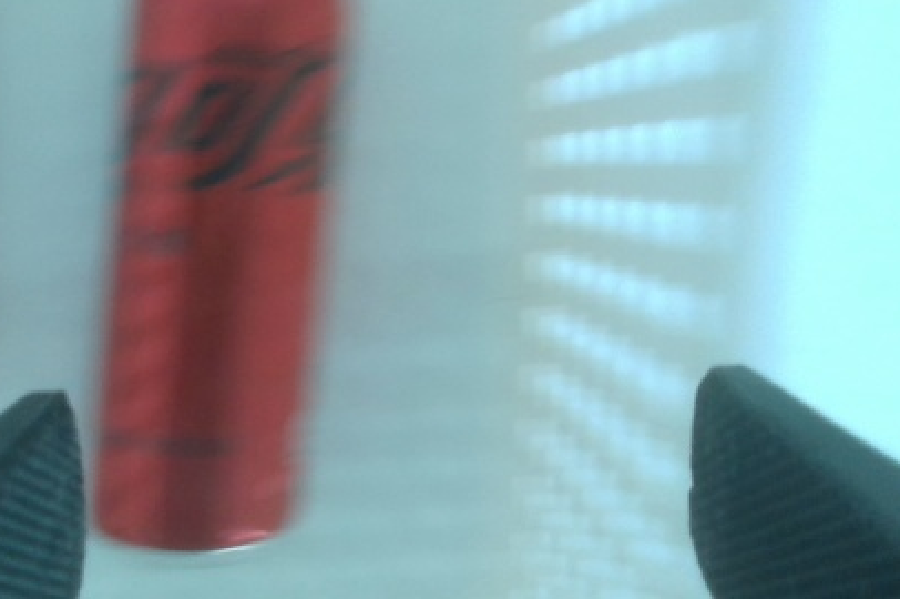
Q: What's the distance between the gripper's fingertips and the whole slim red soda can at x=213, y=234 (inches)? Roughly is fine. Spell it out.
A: four inches
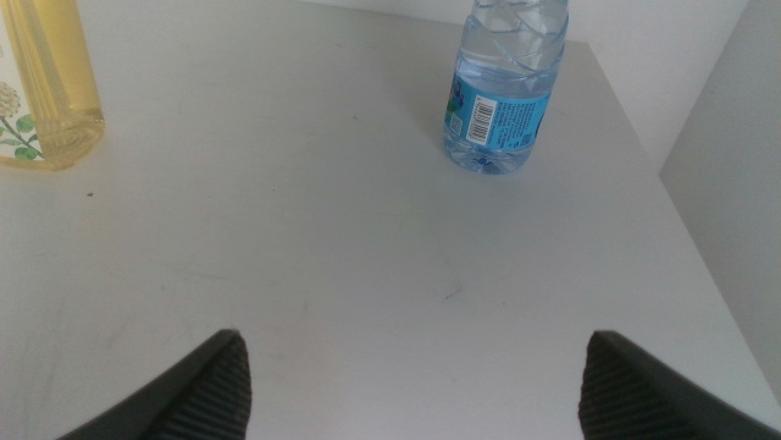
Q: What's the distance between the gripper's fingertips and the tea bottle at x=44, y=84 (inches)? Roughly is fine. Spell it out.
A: twelve inches
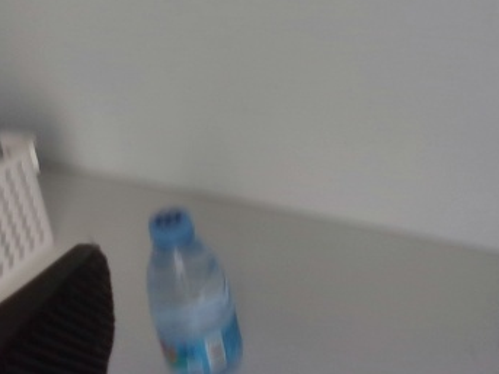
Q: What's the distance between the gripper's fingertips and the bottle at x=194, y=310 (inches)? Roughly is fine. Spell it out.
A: fifteen inches
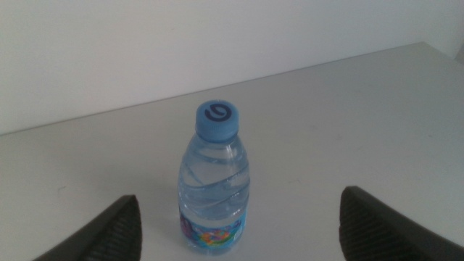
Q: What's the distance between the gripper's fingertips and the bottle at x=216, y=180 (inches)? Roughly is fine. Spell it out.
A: six inches
